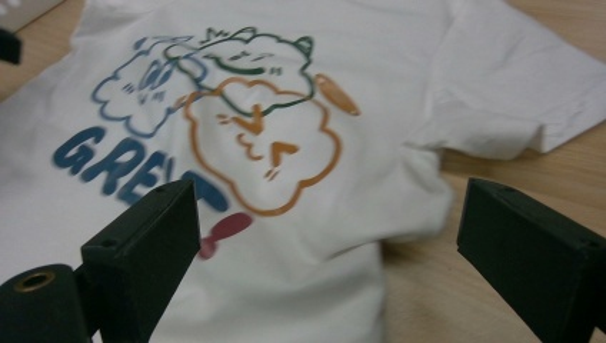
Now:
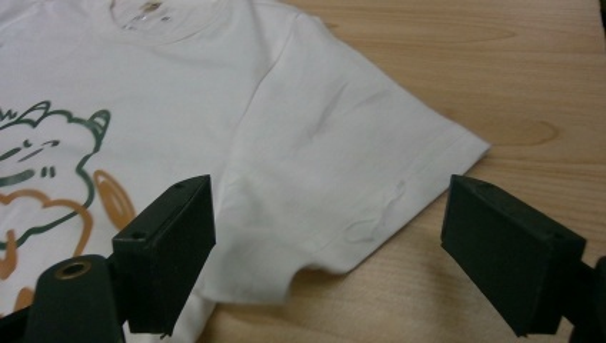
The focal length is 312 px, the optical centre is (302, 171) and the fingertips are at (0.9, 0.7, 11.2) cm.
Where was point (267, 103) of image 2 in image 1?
[456, 43]
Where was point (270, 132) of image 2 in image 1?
[463, 62]
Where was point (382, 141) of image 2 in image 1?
[558, 77]
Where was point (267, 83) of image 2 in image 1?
[453, 30]
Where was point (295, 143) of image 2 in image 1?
[484, 72]
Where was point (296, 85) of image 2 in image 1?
[479, 33]
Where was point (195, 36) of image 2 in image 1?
out of view
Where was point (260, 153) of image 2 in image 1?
[457, 75]
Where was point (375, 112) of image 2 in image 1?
[549, 58]
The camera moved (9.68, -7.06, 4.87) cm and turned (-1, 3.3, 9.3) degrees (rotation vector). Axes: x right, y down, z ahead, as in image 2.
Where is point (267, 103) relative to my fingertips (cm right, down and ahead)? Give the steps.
Match in image 1: (456, 43)
Lens distortion: small
With the camera's turn undone = (456, 43) rotated by (1, -3.3, -9.3) degrees = (413, 18)
Parallax in x = 413 - 267 = 146 px
Pixels from centre = 413 - 302 = 111 px
Depth = (focal length * move right - pixels from centre * move ahead) / parallax = (312 * 9.68 - 111 * 4.87) / 146 = (3020.16 - 540.57) / 146 = 2479.59 / 146 = 17.0 cm
Right of the camera = (x - centre x) * depth / focal length = (267 - 302) * 17.0 / 312 = -1.9 cm
Down from the camera = (y - centre y) * depth / focal length = (103 - 171) * 17.0 / 312 = -3.7 cm
Offset = (right, down, depth) - fingertips = (-1.9, -3.7, 17.0) - (0.9, 0.7, 11.2) = (-2.8, -4.4, 5.8) cm
Would closing now pinch that exact spot? no
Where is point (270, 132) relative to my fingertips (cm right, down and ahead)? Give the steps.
Match in image 1: (463, 62)
Lens distortion: small
With the camera's turn undone = (463, 62) rotated by (1, -3.3, -9.3) degrees = (422, 36)
Parallax in x = 422 - 270 = 152 px
Pixels from centre = 422 - 302 = 120 px
Depth = (focal length * move right - pixels from centre * move ahead) / parallax = (312 * 9.68 - 120 * 4.87) / 152 = (3020.16 - 584.4) / 152 = 2435.76 / 152 = 16.0 cm
Right of the camera = (x - centre x) * depth / focal length = (270 - 302) * 16.0 / 312 = -1.6 cm
Down from the camera = (y - centre y) * depth / focal length = (132 - 171) * 16.0 / 312 = -2.0 cm
Offset = (right, down, depth) - fingertips = (-1.6, -2.0, 16.0) - (0.9, 0.7, 11.2) = (-2.5, -2.7, 4.8) cm
Would closing now pinch that exact spot? no
